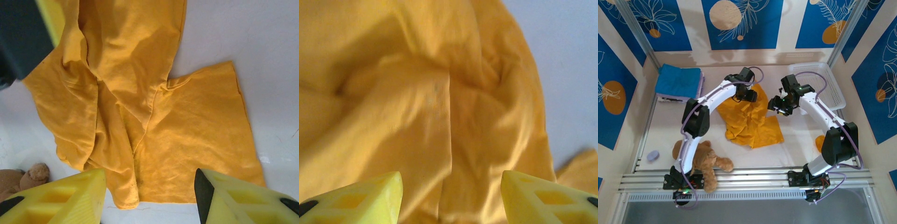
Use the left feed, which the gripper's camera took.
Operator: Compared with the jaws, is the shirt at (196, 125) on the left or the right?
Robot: right
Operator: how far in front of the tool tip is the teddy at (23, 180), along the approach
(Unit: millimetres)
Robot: 198 mm
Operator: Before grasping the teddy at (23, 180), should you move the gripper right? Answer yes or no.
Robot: no
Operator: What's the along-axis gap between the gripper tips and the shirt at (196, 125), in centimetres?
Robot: 11.5 cm
